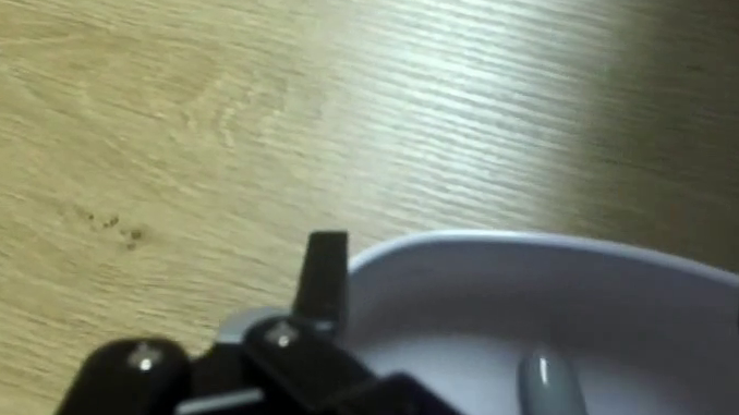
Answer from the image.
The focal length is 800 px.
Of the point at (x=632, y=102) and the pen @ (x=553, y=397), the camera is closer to the pen @ (x=553, y=397).
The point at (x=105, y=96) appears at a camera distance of 30.1 cm.
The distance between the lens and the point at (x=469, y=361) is 26.3 cm.
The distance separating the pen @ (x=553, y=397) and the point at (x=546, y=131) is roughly 9.6 cm.
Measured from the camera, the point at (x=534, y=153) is 28.9 cm away.
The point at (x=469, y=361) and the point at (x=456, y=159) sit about 7.3 cm from each other.
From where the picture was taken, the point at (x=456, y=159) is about 28.9 cm away.
